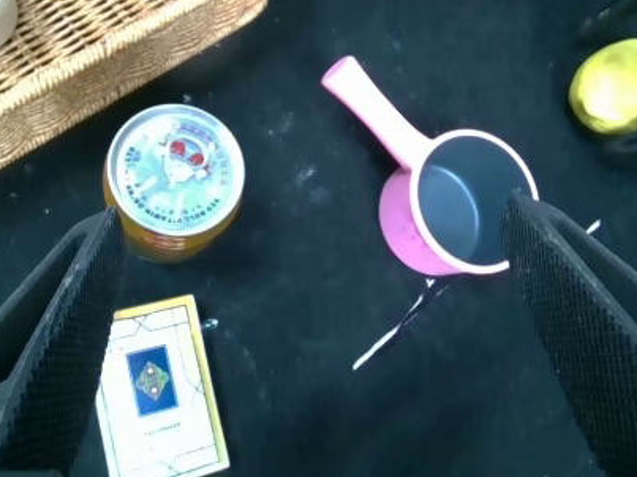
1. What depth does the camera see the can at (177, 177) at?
About 220 mm.
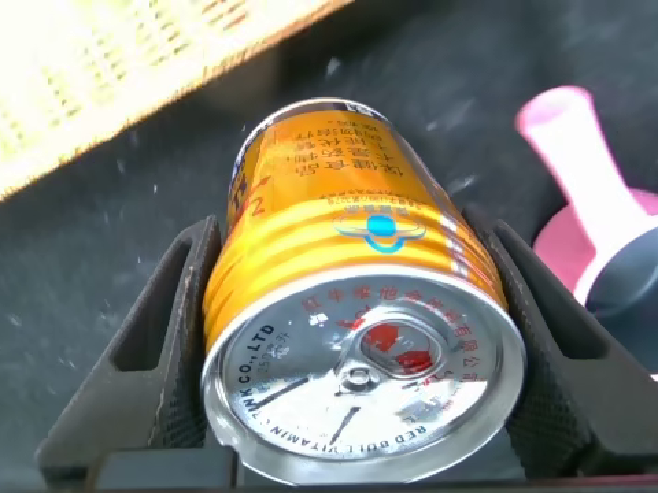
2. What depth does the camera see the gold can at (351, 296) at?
About 79 mm.
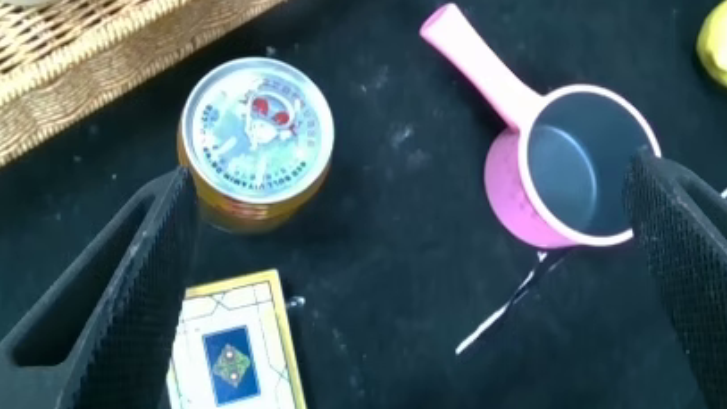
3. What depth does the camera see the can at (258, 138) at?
About 229 mm.
